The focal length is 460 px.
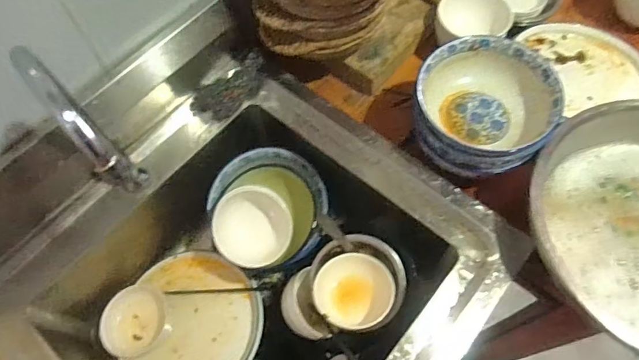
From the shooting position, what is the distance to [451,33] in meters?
0.761

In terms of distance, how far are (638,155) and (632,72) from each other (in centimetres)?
17.5

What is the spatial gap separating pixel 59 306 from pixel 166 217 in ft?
0.706

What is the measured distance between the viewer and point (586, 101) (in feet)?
2.393

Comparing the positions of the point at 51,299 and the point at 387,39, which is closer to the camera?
the point at 51,299

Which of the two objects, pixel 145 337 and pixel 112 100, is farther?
pixel 145 337

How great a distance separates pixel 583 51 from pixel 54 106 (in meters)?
0.801

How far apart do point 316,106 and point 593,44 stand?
0.496 m

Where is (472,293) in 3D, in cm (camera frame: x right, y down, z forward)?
(20.2, 15.0, 60.6)

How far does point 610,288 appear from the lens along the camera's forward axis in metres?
0.601

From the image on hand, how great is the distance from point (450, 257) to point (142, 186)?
0.461 meters

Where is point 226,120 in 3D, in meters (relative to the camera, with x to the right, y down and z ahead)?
(-0.148, -0.095, 0.727)

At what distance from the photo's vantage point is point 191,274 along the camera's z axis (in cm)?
78.7

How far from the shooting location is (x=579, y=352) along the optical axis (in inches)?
46.94

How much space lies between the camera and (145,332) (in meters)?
0.743

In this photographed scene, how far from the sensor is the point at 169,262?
0.794m

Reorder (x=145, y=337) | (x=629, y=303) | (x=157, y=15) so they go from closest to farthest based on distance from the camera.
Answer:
(x=629, y=303), (x=157, y=15), (x=145, y=337)

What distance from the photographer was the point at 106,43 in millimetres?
616

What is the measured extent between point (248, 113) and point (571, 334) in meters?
0.686

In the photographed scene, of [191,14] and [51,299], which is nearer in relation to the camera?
[51,299]

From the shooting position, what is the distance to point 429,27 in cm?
81.1

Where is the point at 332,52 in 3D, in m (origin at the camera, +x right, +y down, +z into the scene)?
(0.020, -0.199, 0.716)

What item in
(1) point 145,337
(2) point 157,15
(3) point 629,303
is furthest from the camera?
(1) point 145,337
